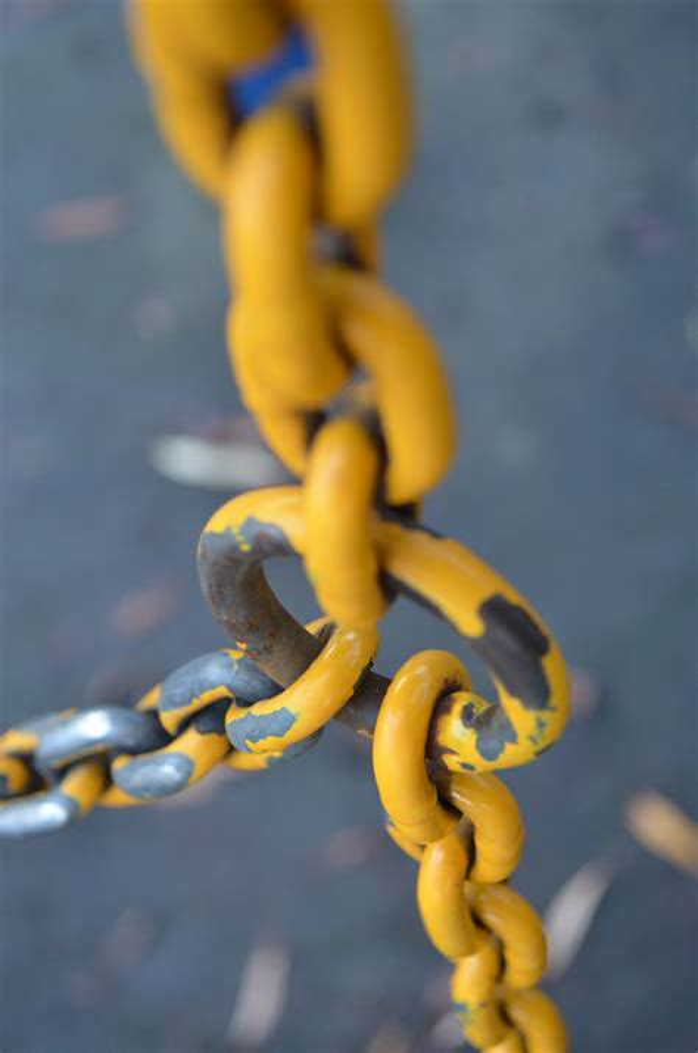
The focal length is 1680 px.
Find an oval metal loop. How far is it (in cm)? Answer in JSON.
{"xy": [423, 582], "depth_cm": 31.4}
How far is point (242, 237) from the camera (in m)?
0.262
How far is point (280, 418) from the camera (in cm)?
29.8
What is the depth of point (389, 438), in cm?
28.9
